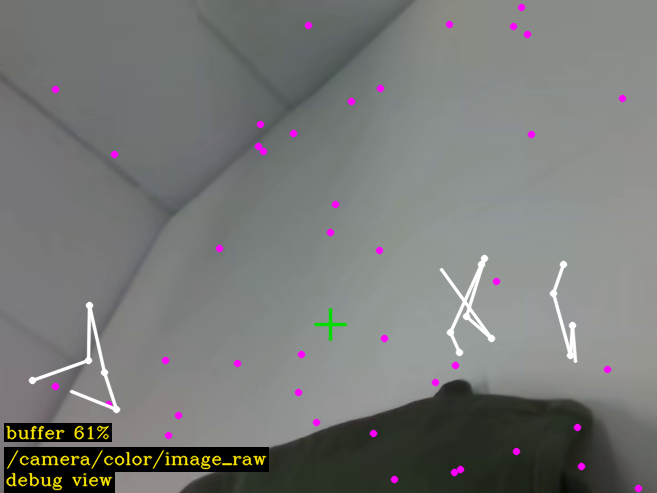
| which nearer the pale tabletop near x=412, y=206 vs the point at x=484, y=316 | The point at x=484, y=316 |
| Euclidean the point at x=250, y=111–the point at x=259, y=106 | 2 cm |
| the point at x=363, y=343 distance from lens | 42 cm |
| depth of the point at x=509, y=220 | 38 cm |
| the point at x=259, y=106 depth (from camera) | 105 cm |
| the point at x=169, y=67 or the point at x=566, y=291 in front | The point at x=566, y=291 |
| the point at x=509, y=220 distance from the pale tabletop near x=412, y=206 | 12 cm |
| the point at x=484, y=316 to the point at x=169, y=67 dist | 85 cm |
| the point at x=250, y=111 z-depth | 106 cm |
